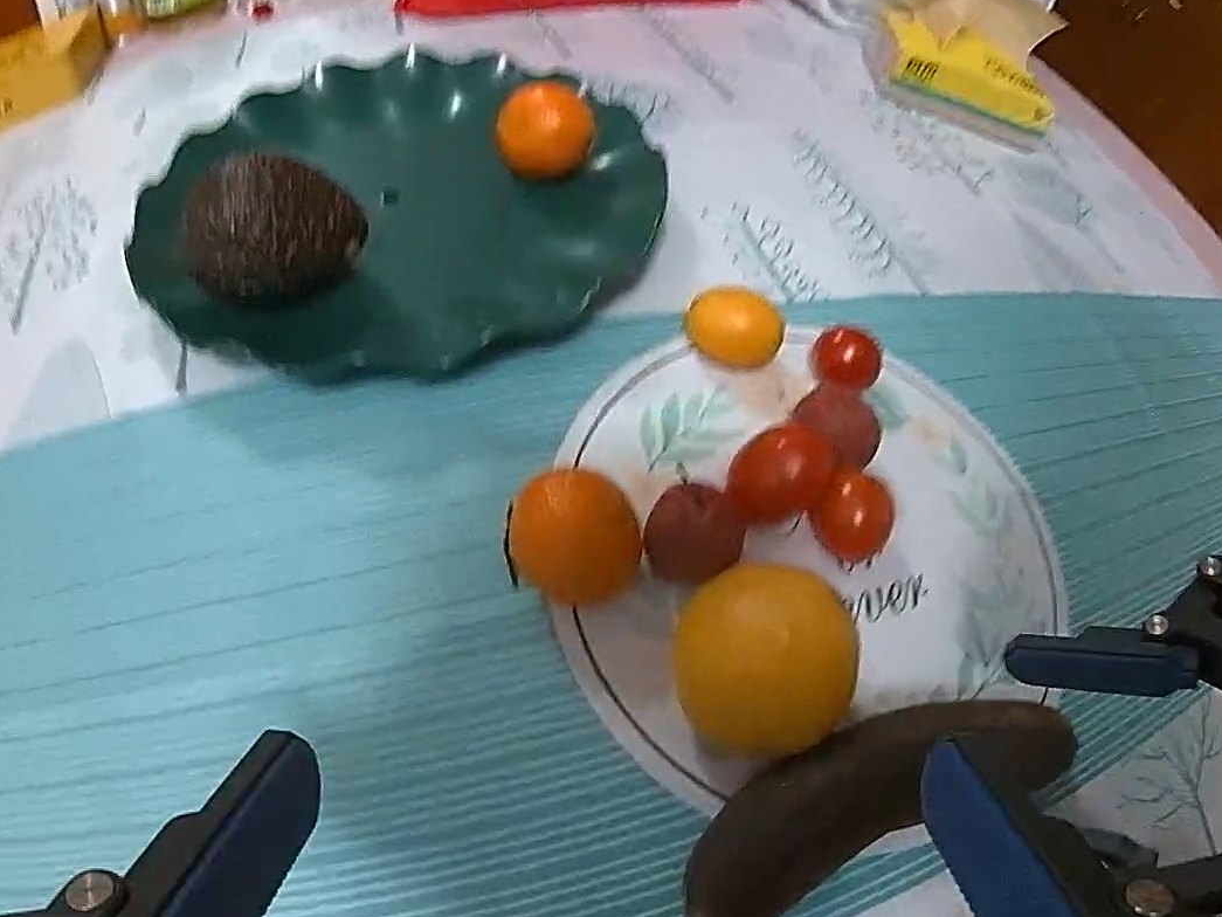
An arm moving in from the image's left side grabs the first object it reaches horizontally. Which is it, the large orange-brown round fruit near x=573, y=537 or the banana?
=> the large orange-brown round fruit
Shifting my gaze from the banana to the large orange-brown round fruit near x=573, y=537 in this shot, do my eyes move right or left?
=> left
